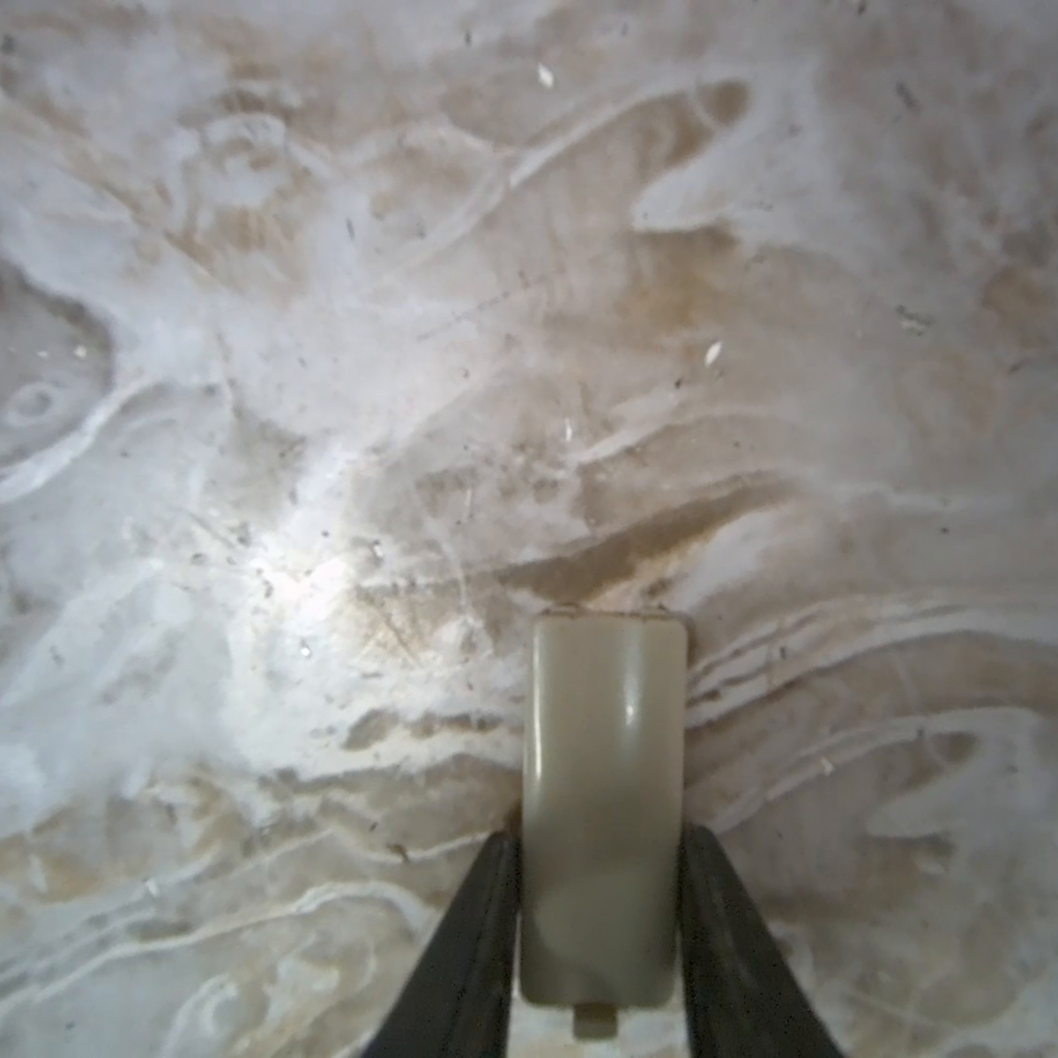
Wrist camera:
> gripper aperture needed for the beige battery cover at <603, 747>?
My estimate is 2.4 cm.
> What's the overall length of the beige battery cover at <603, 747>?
My estimate is 5.5 cm.
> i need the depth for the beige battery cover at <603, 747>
Close to 8.7 cm.
